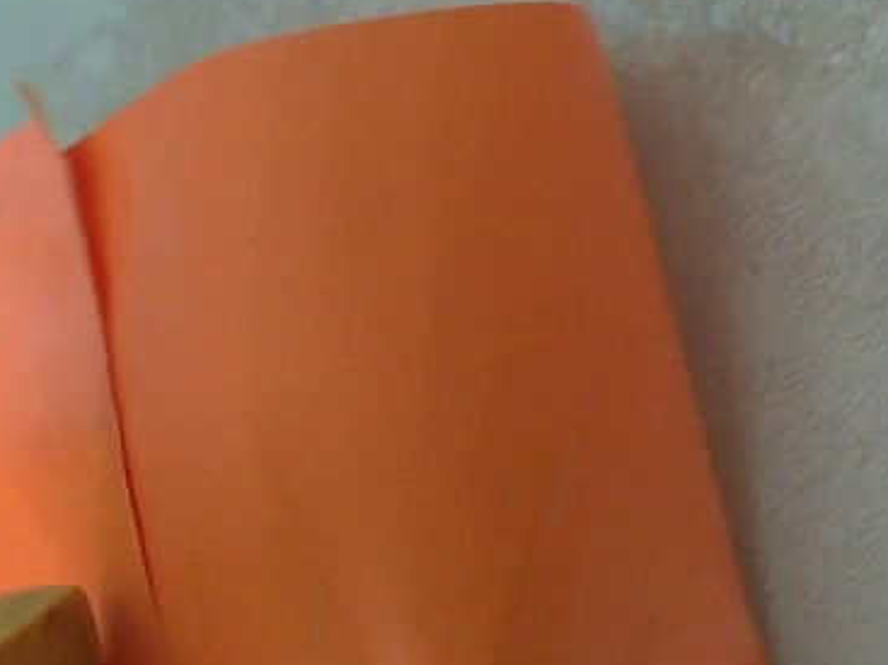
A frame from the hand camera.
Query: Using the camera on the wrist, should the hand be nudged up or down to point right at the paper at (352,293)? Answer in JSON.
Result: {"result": "up"}
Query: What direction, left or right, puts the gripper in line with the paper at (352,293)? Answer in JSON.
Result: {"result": "left"}
